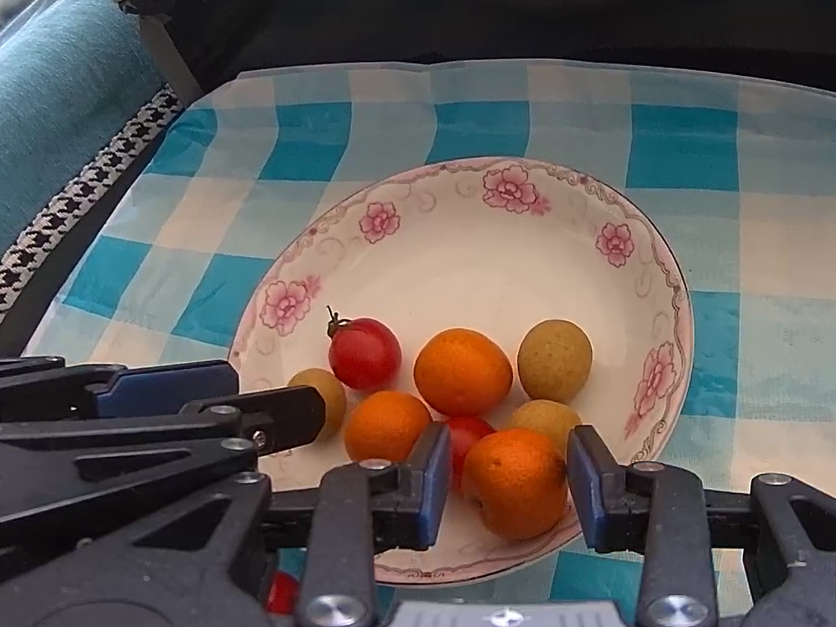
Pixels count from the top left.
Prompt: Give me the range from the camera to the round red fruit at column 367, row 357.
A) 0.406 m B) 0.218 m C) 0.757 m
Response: B

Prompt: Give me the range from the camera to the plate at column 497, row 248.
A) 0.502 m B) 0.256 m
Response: B

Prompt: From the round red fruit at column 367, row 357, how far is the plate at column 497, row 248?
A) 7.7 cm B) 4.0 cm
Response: A

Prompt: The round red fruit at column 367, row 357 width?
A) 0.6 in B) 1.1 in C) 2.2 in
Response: B

